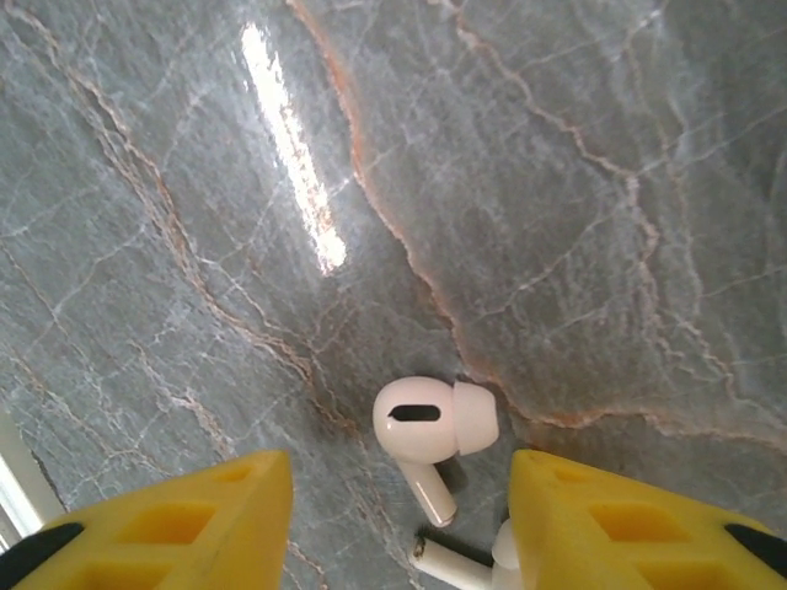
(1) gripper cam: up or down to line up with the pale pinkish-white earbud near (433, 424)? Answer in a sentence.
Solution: In the gripper's camera frame, the direction toward the pale pinkish-white earbud near (433, 424) is up.
